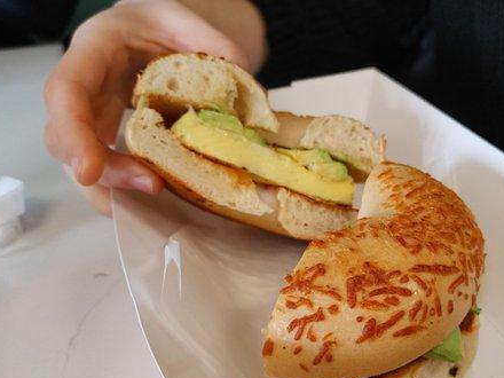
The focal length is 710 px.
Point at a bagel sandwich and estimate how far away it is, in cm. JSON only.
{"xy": [246, 148], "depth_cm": 29.7}
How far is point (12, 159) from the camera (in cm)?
37.2
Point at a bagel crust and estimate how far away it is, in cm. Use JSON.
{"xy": [377, 284], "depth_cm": 23.1}
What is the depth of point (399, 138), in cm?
36.5
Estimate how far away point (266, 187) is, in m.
0.299
